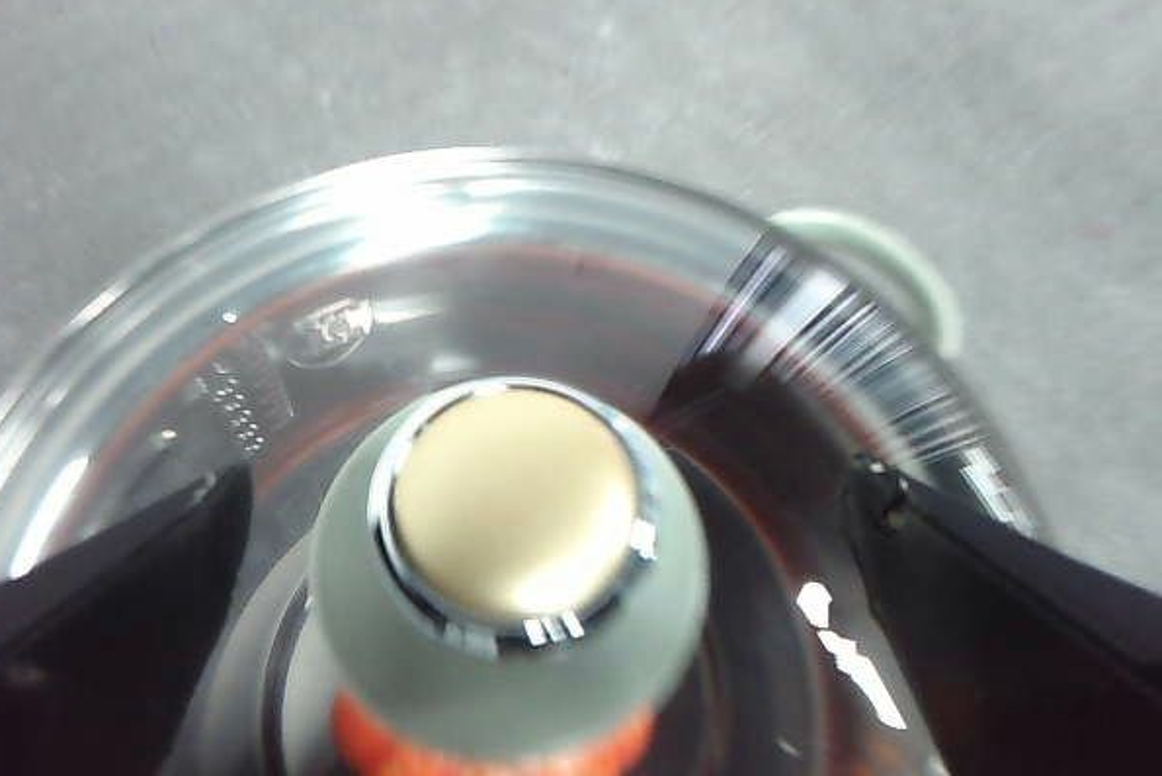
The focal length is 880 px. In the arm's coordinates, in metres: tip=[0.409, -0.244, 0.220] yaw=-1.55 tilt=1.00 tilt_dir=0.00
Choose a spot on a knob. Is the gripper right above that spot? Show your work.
Knob: at (500, 743)
Spot straight below the gripper: (548, 520)
Error right in the picture ≈ -0.007 m
Error up in the picture ≈ -0.028 m
Picture right, in the arm's axes = (cos(yaw), sin(yaw)) = (cos(-1.55), sin(-1.55)) = (0.021, -1.000)
Picture up, in the arm's axes = (-sin(yaw), cos(yaw)) = (1.000, 0.021)
Move = error right * picture right + error up * picture up = -0.007 * (0.021, -1.000) + (-0.028) * (1.000, 0.021) = (-0.028, 0.006) m
Target = tip + move = (0.409, -0.244) + (-0.028, 0.006) = (0.381, -0.238) m
Length of the move = sqrt((-0.028)^2 + 0.006^2) = 0.029 m
Lined up (within 0.02 m)? 0.029 >= 0.02, so no
